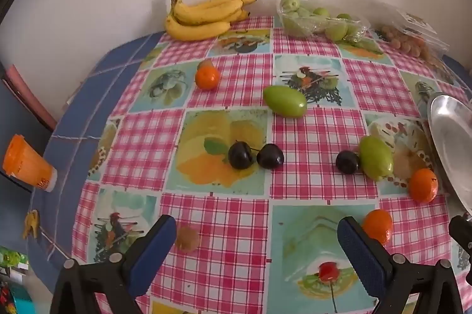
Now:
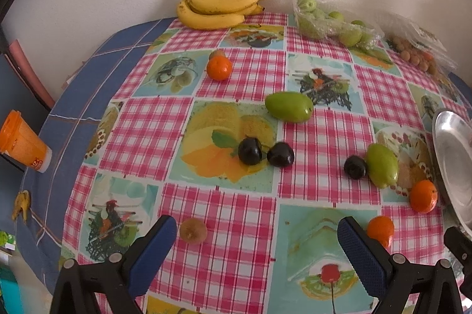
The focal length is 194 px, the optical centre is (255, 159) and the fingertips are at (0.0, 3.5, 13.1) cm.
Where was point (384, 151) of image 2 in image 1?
[376, 143]
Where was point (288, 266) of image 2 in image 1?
[284, 266]
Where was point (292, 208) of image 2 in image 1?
[285, 209]
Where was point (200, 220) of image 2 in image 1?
[196, 226]
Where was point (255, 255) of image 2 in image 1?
[251, 257]
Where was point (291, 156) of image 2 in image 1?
[281, 157]
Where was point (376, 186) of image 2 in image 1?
[372, 179]
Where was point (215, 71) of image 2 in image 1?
[203, 81]
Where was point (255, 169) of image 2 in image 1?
[246, 173]
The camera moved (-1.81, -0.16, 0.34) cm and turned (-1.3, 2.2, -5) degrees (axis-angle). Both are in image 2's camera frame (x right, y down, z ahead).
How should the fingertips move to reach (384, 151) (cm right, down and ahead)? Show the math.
Same point in image 1: (376, 143)
Lens distortion: too large to triangulate
Depth by eye: about 17.7 cm
Right of the camera: about 14.0 cm
Down from the camera: about -0.8 cm
From the fingertips = (right, down, depth) - fingertips = (14.0, -0.8, 17.7) - (0.0, 3.5, 13.1) = (14.0, -4.3, 4.6) cm
Is that point where the fingertips would close? no
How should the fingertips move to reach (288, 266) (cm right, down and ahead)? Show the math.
Same point in image 1: (284, 266)
Lens distortion: large, but it has little effect on this depth
With the camera's turn undone = (284, 266) rotated by (1.3, -2.2, 5) degrees = (267, 262)
Parallax in x = 267 - 288 = -21 px
Pixels from centre = 267 - 255 = 12 px
Depth = (focal length * move right - pixels from centre * move ahead) / parallax = (194 * (-1.81) - 12 * 0.34) / (-21) = (-351.14 - 4.08) / (-21) = -355.22 / (-21) = 16.9 cm
Right of the camera: about 3.2 cm
Down from the camera: about 10.6 cm
From the fingertips = (right, down, depth) - fingertips = (3.2, 10.6, 16.9) - (0.0, 3.5, 13.1) = (3.2, 7.1, 3.8) cm
Is that point where the fingertips would close? no
